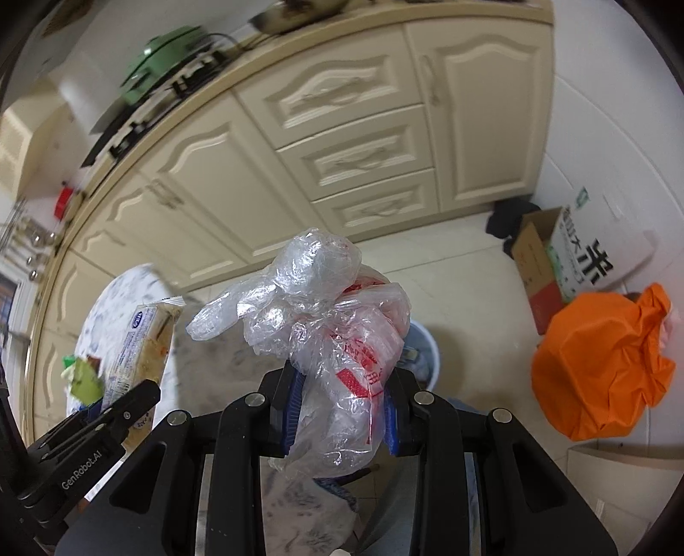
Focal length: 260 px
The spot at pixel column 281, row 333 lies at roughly 9.7 cm from the camera.
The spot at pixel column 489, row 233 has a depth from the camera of 87.0 cm.
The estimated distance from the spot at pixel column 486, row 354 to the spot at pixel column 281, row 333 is 81.9 cm.
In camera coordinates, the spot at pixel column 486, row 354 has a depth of 71.5 cm.
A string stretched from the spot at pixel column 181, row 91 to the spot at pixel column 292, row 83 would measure 51.9 cm.
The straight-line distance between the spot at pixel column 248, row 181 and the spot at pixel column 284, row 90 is 30.9 cm.
